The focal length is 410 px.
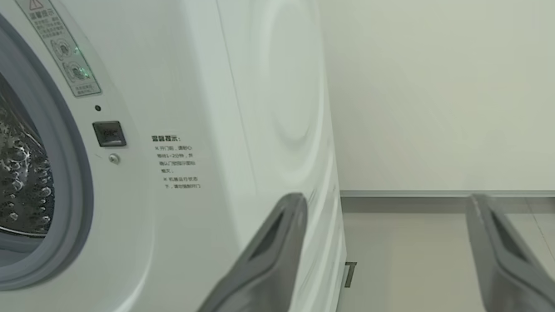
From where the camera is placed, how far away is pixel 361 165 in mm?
965

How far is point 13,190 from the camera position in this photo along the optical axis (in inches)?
26.65

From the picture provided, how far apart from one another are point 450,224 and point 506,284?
962mm

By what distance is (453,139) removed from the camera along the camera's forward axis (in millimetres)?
883

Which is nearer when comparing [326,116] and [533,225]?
[326,116]

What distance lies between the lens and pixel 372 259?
895 millimetres

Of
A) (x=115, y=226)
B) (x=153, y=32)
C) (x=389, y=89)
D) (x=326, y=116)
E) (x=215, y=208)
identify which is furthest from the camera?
(x=389, y=89)

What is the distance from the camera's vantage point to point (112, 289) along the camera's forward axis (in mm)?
439

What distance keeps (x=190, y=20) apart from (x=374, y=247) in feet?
2.455

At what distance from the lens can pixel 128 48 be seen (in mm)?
317

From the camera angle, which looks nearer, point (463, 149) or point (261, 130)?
point (261, 130)

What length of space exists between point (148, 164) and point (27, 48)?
12.4 centimetres

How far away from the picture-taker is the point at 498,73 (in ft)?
2.653

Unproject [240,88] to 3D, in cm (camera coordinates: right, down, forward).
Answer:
(-3.1, -5.8, 37.3)

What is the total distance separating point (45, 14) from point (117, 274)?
0.233 metres

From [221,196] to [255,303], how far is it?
269 millimetres

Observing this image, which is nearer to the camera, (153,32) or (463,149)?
(153,32)

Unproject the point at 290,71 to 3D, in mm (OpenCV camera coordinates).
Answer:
(18, -106, 528)

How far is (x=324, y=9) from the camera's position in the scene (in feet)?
2.821

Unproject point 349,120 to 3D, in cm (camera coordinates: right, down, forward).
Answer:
(16.0, -8.6, 93.1)

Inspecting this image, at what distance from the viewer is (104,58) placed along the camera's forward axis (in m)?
0.324

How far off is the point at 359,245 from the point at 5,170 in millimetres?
662

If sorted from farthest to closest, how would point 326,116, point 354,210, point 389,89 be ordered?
point 354,210 → point 389,89 → point 326,116
